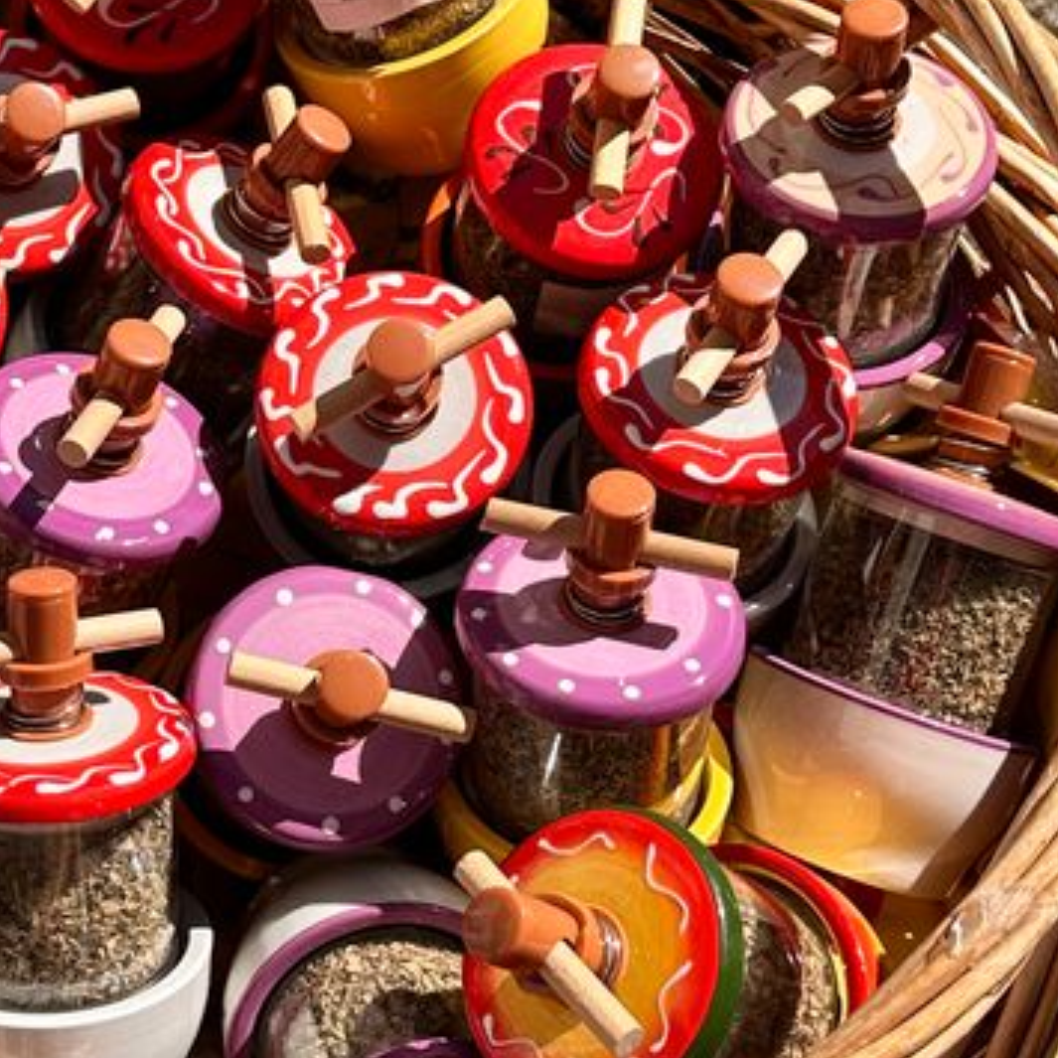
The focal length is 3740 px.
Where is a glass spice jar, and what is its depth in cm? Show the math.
Location: (49, 821)
Opposite edges: (49, 570), (49, 1011)
Apparent span = 1011 − 570 = 441 px
Actual span ≈ 8.4 cm
Depth = focal length × actual span / apparent span = 3740 × 8.4 / 441 = 71.2 cm
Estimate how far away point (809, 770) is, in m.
0.774
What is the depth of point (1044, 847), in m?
0.721
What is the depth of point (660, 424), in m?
0.758
